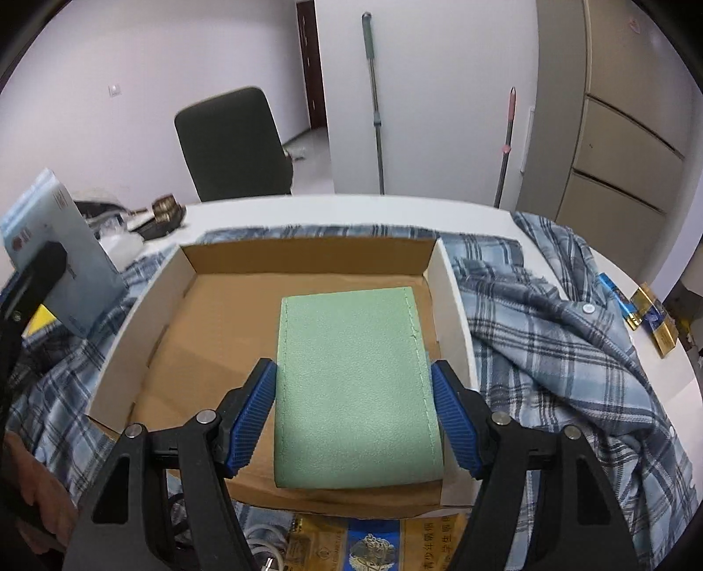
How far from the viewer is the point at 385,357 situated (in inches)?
4.66

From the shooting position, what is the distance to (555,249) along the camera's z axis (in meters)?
0.242

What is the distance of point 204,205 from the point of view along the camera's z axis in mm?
392

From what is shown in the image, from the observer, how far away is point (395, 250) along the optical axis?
0.210 metres

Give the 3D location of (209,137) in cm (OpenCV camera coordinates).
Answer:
(-50.2, -55.8, 75.3)

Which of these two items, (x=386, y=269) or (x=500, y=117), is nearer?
(x=386, y=269)

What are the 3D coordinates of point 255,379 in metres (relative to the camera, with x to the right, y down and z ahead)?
(-0.037, 0.034, 0.097)

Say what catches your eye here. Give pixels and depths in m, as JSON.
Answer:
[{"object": "flat mint-green stitched pouch", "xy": [356, 387], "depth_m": 0.111}, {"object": "dark chair", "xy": [232, 145], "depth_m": 0.812}, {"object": "white round table", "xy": [351, 207], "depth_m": 0.332}, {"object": "rumpled blue plaid shirt", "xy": [562, 334], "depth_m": 0.150}]

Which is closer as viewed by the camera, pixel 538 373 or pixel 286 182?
pixel 538 373

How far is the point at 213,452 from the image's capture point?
63mm

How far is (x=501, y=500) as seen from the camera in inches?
1.63

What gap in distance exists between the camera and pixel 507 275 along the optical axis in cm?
21.8

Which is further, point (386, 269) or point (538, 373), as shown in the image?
point (386, 269)

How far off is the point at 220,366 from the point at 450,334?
16.3 cm

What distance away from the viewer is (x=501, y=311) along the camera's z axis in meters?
0.184

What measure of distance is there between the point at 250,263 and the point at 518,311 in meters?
0.231

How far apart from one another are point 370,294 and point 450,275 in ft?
0.217

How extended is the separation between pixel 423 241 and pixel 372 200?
0.545 ft
